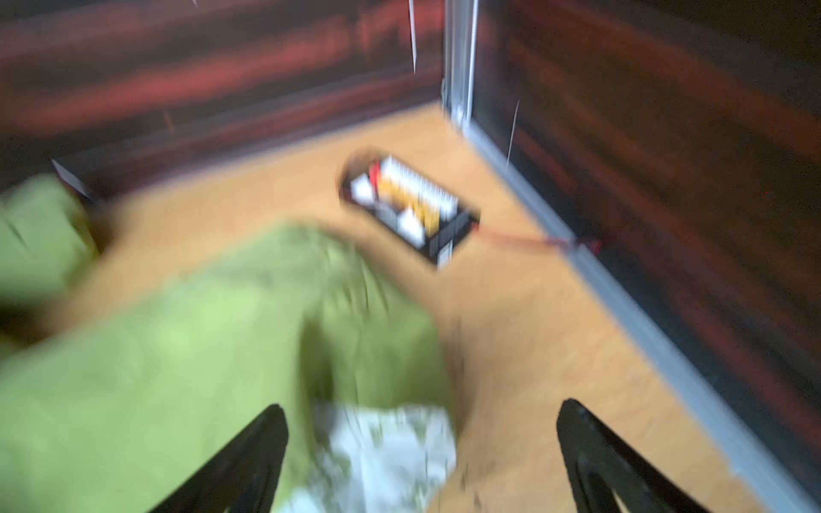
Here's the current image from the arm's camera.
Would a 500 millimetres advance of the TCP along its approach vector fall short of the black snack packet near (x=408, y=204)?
No.
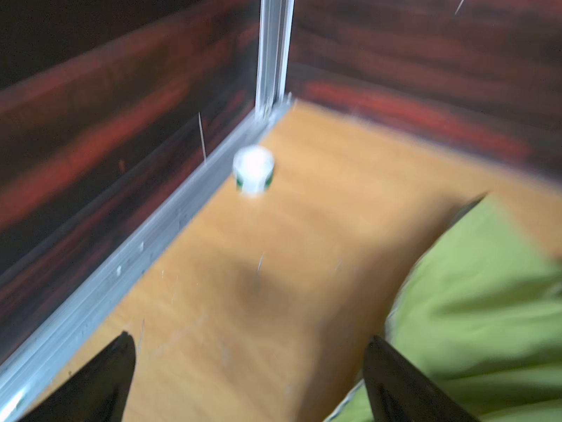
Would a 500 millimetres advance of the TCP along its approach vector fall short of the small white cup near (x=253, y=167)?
No.
